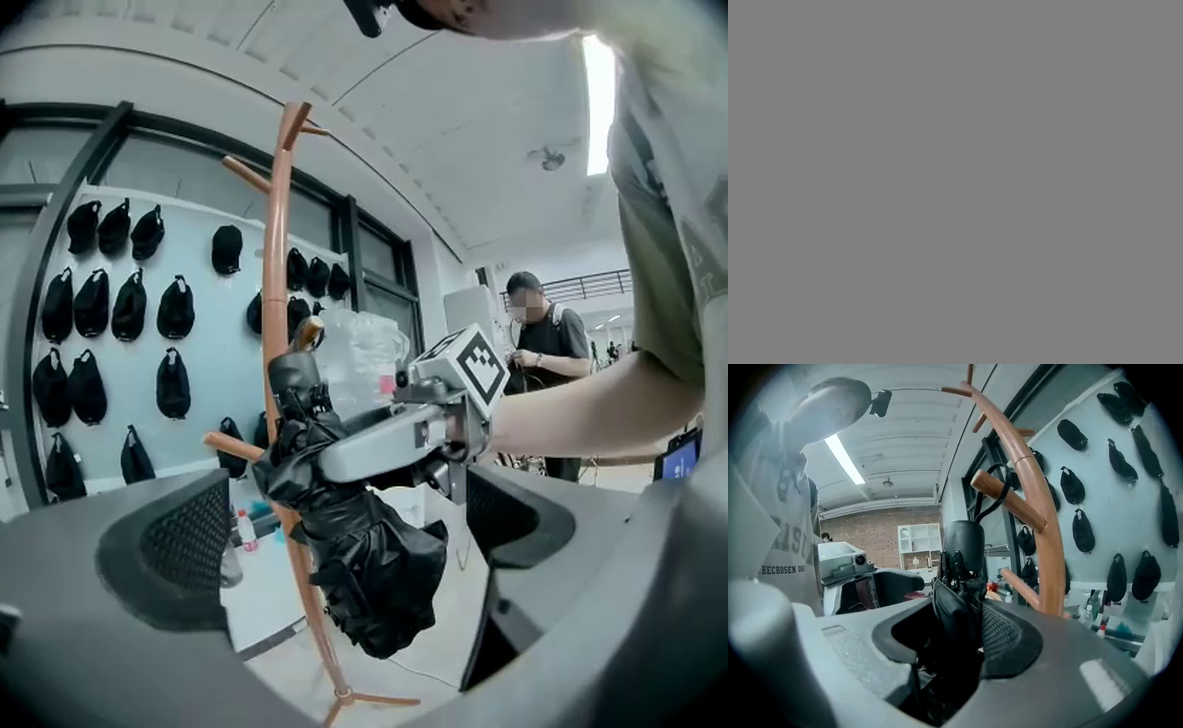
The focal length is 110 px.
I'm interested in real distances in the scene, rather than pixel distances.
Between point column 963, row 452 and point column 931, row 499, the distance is 1.4 metres.
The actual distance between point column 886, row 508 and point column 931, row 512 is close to 1.2 metres.
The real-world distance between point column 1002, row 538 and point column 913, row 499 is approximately 2.2 metres.
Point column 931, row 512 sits 2.9 metres from the camera.
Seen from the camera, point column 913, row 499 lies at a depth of 2.4 metres.
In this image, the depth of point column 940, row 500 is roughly 2.9 metres.
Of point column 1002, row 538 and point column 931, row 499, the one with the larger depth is point column 931, row 499.
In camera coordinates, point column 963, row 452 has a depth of 1.3 metres.
